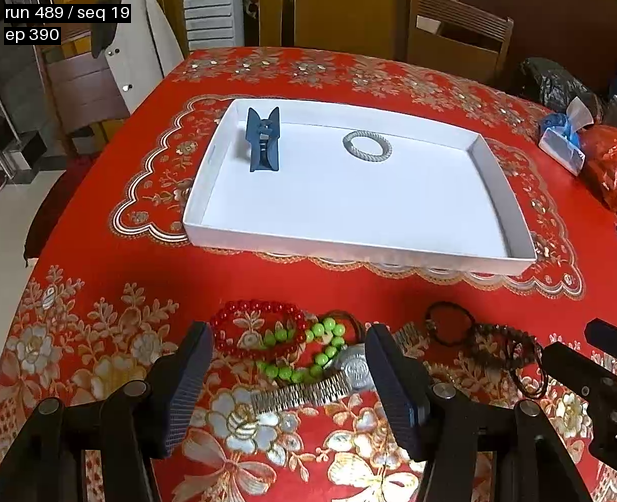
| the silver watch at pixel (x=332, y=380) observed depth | 189 millimeters |
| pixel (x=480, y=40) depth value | 794 millimeters |
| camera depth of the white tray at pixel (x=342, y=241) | 244 millimeters |
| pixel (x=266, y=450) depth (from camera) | 181 millimeters |
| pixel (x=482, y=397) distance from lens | 210 millimeters |
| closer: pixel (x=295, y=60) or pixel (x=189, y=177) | pixel (x=189, y=177) |
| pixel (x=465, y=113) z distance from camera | 465 millimeters |
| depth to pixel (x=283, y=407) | 199 millimeters |
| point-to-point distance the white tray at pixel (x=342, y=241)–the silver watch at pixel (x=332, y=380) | 107 millimeters |
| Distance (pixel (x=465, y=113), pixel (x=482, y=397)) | 464 millimeters |
